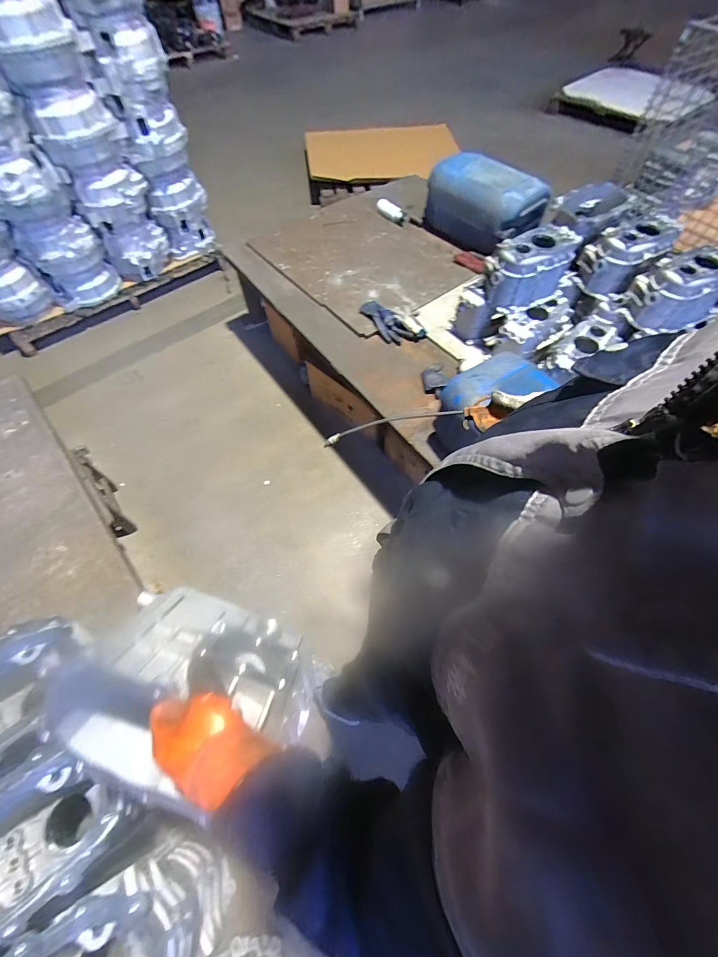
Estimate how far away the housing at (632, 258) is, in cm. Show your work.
Opposite edges: (581, 290), (666, 215)
Actual span: about 33.3 cm
Span in the image = sqrt((666 - 581)^2 + (290 - 215)^2) = 113 px
Focal length: about 360 px
Depth = focal length * actual span / span in the image = 360 * 33.3 / 113 = 106.1 cm
